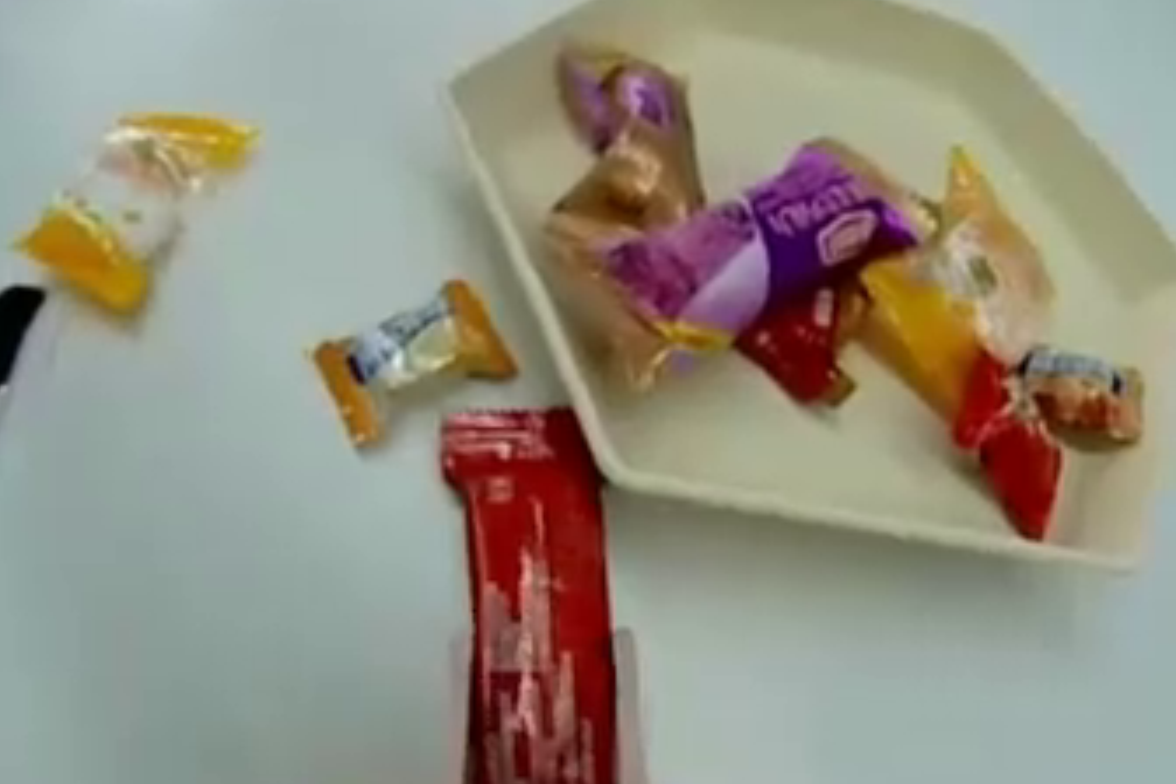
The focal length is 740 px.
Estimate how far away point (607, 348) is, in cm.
15.3
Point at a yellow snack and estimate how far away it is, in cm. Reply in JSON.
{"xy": [971, 292], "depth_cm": 15.1}
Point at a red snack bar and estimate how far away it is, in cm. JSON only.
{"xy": [519, 467], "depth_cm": 15.0}
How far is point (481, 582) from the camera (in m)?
0.14
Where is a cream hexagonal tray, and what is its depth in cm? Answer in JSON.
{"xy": [792, 57], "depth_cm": 21.6}
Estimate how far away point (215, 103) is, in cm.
21.6
